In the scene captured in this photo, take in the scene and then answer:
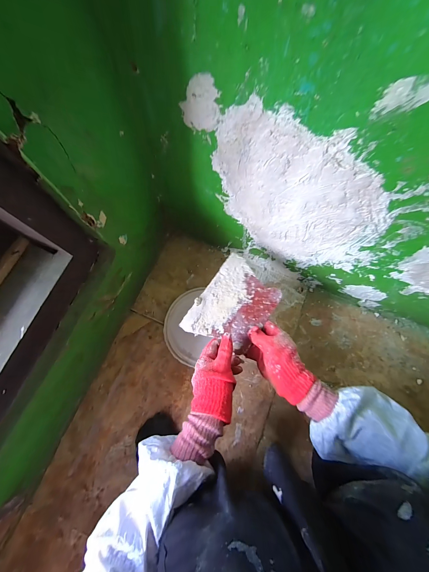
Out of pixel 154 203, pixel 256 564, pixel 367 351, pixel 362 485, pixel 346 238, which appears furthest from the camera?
pixel 367 351

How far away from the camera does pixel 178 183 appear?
442 mm

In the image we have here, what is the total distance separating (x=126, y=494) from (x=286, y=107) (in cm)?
49.6

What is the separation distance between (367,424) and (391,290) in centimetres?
27.7

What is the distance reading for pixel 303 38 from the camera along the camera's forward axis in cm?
19.5

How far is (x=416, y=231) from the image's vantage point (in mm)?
322

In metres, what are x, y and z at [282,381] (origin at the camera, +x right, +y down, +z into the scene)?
(0.107, 0.150, 0.372)

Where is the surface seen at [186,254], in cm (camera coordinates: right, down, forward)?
(-7.1, -7.8, 59.2)

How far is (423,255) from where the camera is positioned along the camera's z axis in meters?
0.35

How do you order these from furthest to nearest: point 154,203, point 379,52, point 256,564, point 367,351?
1. point 367,351
2. point 154,203
3. point 379,52
4. point 256,564

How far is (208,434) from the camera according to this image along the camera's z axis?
331 millimetres

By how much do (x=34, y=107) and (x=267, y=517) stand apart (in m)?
0.38

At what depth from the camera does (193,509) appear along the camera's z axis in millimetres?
295

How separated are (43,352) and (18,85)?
32.6cm

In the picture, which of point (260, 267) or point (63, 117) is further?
point (260, 267)

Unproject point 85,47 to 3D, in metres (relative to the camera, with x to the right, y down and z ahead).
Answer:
(-0.121, -0.225, 0.224)

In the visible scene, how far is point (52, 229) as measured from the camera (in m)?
0.29

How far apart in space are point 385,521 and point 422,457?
183 millimetres

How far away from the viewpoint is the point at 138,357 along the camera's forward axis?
52.7cm

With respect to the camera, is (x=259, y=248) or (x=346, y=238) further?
(x=259, y=248)

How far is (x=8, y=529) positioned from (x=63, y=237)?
22.17 inches

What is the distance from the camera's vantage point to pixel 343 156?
10.52 inches

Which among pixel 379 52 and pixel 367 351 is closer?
pixel 379 52
